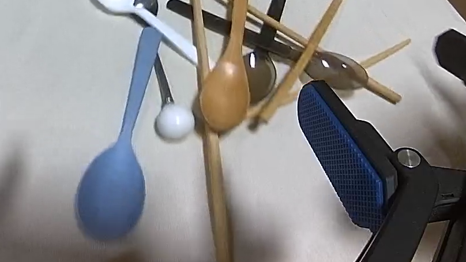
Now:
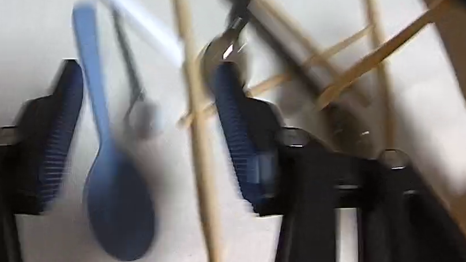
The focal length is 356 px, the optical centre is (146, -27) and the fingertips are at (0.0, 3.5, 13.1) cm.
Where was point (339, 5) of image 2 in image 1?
[366, 23]
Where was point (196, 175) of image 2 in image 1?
[207, 175]
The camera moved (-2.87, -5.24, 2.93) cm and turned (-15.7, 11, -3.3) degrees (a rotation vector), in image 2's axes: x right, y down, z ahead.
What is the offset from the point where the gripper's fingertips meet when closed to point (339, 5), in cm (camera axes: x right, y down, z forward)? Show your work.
In image 1: (366, 23)
Lens distortion: too large to triangulate
Depth by eye ≈ 28.8 cm
Right of the camera ≈ 17.5 cm
Down from the camera ≈ 2.9 cm
Offset = (right, down, depth) - fingertips = (17.5, 2.9, 28.8) - (0.0, 3.5, 13.1) = (17.5, -0.6, 15.7) cm
Between the fingers? no
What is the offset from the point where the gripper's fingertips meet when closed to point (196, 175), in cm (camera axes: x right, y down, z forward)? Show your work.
In image 1: (207, 175)
Lens distortion: noticeable, but triangulation still works here
With the camera's turn undone = (207, 175) rotated by (15.7, -11, 3.3) degrees = (127, 60)
Shift in y = 60 - 175 = -115 px
Pixels from centre = 60 - (-27) = 87 px
Depth = (focal length × move down - pixels from centre × move ahead) / shift = (356 × (-5.24) - 87 × 2.93) / (-115) = (-1865.44 - 254.91) / (-115) = -2120.35 / (-115) = 18.4 cm
Right of the camera ≈ 2.9 cm
Down from the camera ≈ 11.8 cm
Offset = (right, down, depth) - fingertips = (2.9, 11.8, 18.4) - (0.0, 3.5, 13.1) = (2.9, 8.3, 5.3) cm
Between the fingers? no
